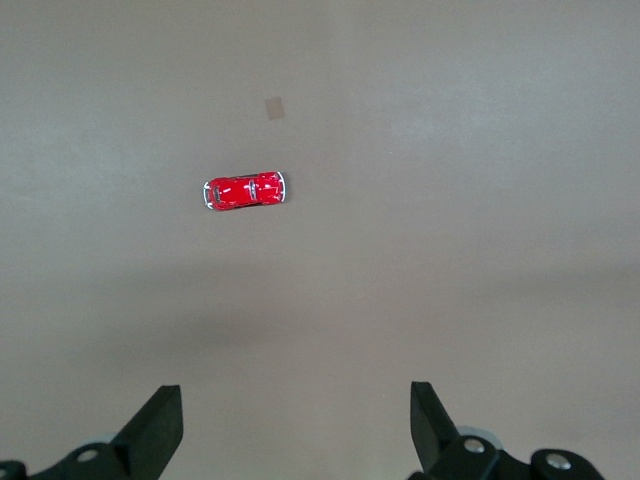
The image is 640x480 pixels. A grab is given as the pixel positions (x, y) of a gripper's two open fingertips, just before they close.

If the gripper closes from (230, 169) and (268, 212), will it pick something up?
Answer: Yes

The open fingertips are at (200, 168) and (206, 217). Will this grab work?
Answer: No

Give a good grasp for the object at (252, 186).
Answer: [[241, 168], [248, 214]]

